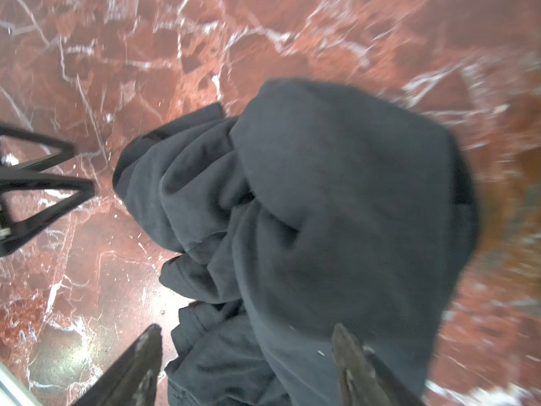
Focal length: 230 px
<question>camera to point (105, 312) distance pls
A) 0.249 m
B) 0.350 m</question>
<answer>A</answer>
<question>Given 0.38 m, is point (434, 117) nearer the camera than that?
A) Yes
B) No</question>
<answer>A</answer>
